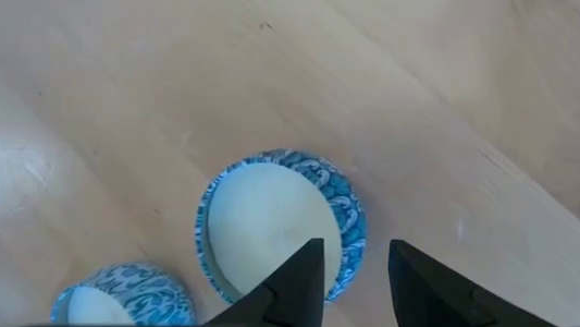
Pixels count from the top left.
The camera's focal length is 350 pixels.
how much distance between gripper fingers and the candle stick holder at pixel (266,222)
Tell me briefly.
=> 1.5 inches, roughly.
